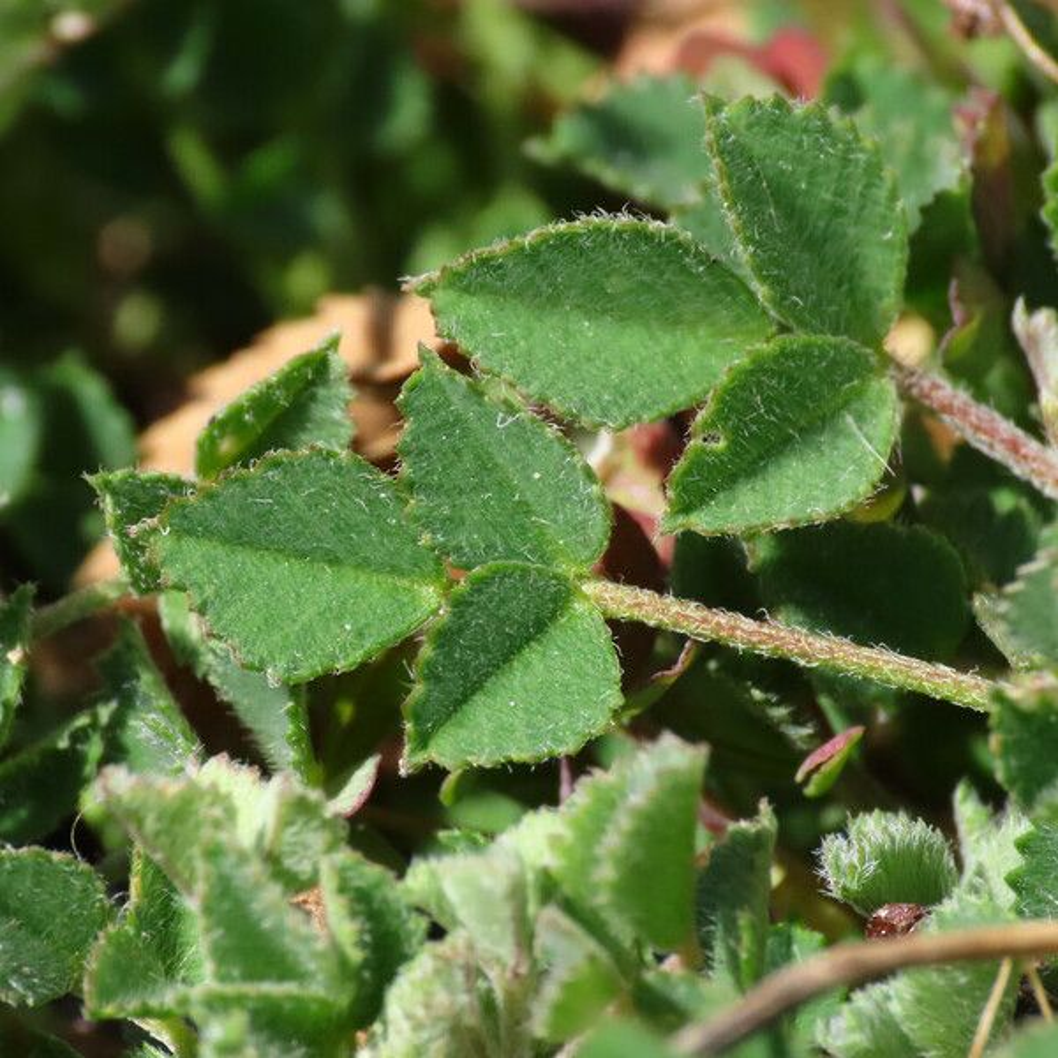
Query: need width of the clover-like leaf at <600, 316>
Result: 0.3 inches.
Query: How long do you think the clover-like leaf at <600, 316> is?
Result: 0.5 inches.
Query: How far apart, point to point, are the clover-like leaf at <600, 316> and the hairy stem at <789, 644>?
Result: 0.5 inches.
